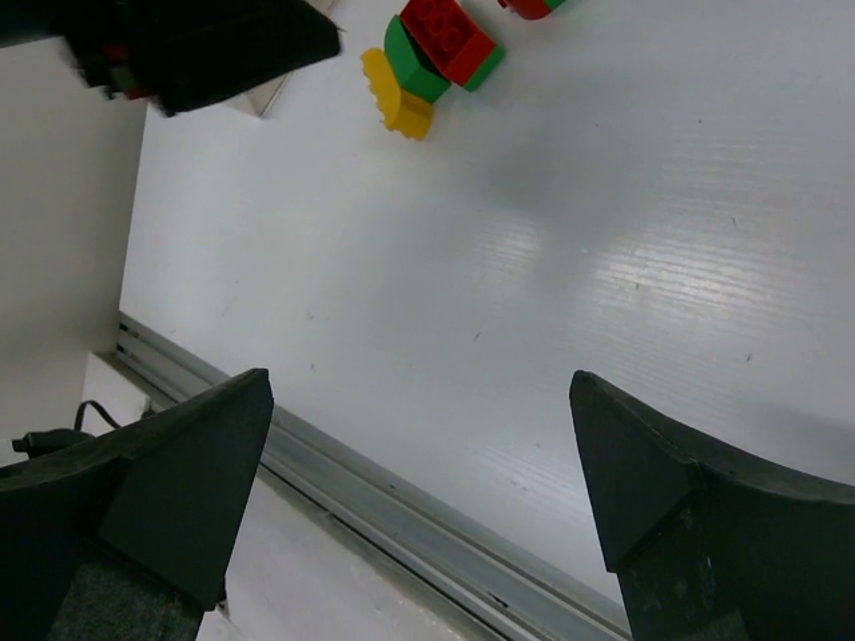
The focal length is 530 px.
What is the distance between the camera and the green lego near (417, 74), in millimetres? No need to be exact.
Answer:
325
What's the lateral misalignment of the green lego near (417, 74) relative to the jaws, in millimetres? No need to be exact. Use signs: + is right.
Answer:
-9
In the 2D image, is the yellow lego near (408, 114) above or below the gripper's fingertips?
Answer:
Above
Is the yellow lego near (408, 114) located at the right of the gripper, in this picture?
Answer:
No
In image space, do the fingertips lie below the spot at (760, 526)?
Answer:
No
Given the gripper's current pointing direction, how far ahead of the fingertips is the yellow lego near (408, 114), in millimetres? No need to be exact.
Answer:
235
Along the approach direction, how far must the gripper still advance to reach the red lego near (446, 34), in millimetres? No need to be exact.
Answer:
244
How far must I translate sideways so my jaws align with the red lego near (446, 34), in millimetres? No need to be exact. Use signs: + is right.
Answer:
+9
